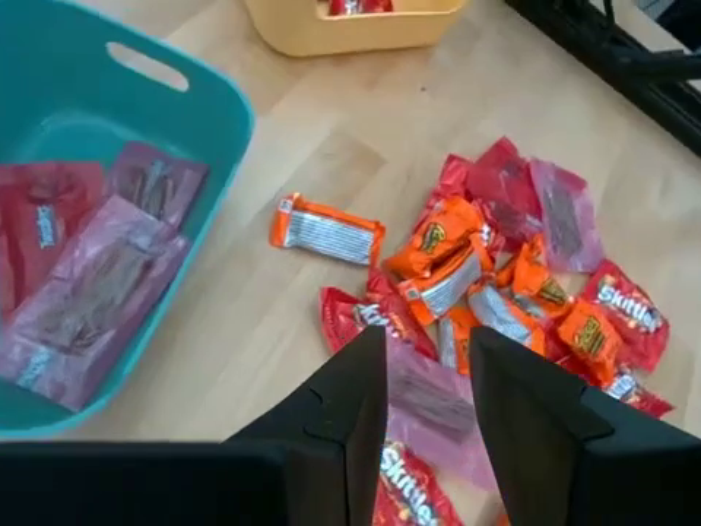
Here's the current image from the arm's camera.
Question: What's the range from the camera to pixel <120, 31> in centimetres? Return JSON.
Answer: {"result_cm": 26.5}

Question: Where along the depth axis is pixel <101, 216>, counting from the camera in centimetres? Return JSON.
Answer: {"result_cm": 28.5}

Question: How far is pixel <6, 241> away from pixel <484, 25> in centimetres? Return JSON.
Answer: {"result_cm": 46.3}

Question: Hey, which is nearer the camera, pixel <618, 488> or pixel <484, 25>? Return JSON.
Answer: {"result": "pixel <618, 488>"}

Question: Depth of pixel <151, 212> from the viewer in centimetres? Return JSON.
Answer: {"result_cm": 30.0}

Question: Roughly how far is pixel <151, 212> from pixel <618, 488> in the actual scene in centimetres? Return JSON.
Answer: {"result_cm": 29.9}

